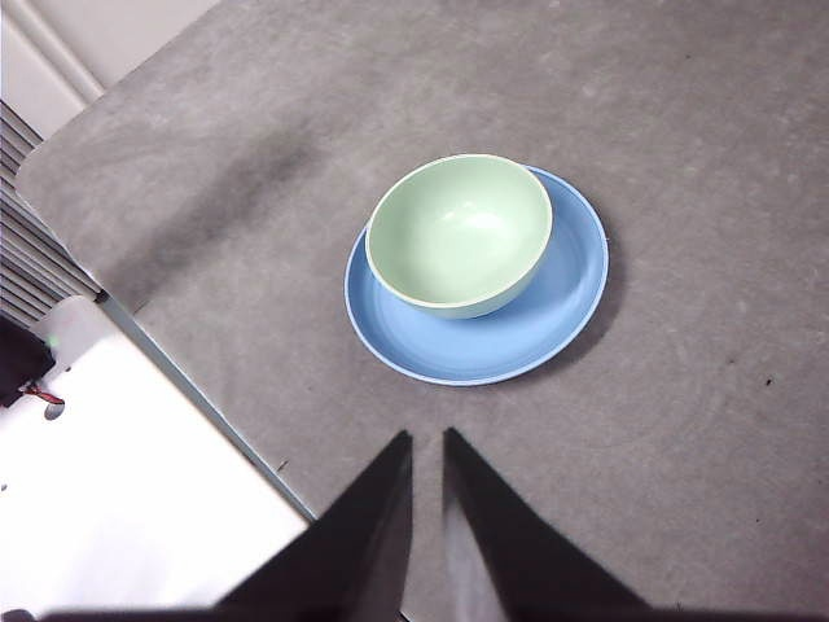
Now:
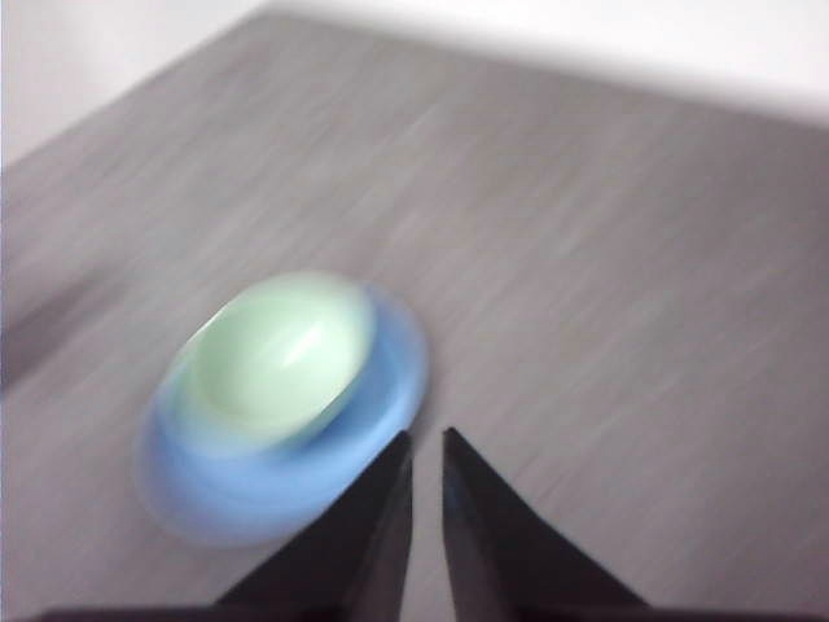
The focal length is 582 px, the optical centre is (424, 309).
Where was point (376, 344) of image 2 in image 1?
[557, 225]
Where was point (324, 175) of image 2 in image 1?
[502, 31]
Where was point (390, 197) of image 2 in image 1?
[578, 56]
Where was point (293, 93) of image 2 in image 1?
out of view
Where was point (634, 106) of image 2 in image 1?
out of view
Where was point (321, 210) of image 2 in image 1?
[499, 73]
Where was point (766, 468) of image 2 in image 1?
out of view
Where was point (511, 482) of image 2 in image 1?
[703, 385]
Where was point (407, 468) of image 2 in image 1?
on the gripper
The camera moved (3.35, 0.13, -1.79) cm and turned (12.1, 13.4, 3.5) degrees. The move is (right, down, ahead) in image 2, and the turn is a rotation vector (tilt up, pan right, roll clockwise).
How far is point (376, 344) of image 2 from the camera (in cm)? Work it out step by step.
Match in image 1: (557, 225)
Lens distortion: small
With the camera's turn undone = (557, 225) rotated by (-12.1, -13.4, -3.5) degrees = (416, 346)
Parallax in x = 416 − 376 = 40 px
Pixels from centre = 416 − 424 = -8 px
Depth = (focal length × move right − pixels from centre × move ahead) / parallax = (582 × 3.35 − (-8) × (-1.79)) / 40 = (1949.7 − 14.32) / 40 = 1935.38 / 40 = 48.4 cm
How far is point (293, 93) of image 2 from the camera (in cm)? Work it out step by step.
Match in image 1: out of view, so can't triangulate
Estimated depth ≈ 78.7 cm
